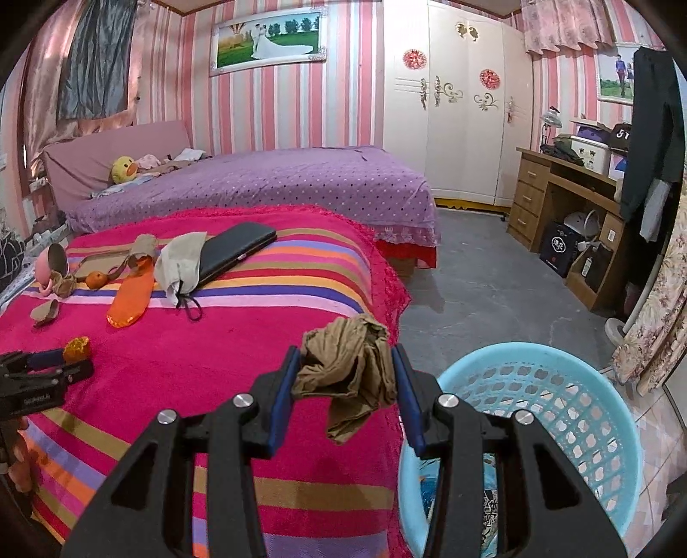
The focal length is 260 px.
Input: Please estimate how far the spot at pixel column 316, row 126 lies from the spot at pixel column 377, row 431. Answer in meters. A rough figure will do. Use a full sentence.
Output: The real-world distance between the spot at pixel column 316, row 126 and the spot at pixel column 377, row 431 is approximately 2.9 m.
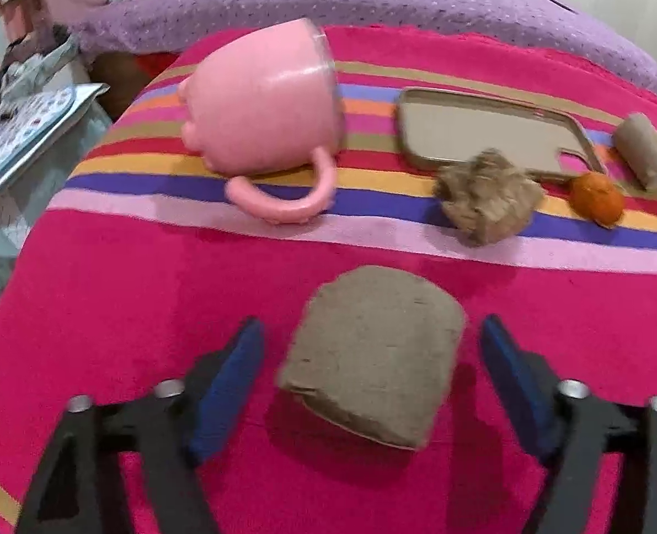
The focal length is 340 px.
Input: Please estimate how far the spot at pixel column 447, row 335 lies from the spot at pixel column 475, row 28. Answer in meters. A rough figure will do. Use a full sentence.
Output: The real-world distance between the spot at pixel column 447, row 335 and the spot at pixel column 475, row 28 is approximately 0.9 m.
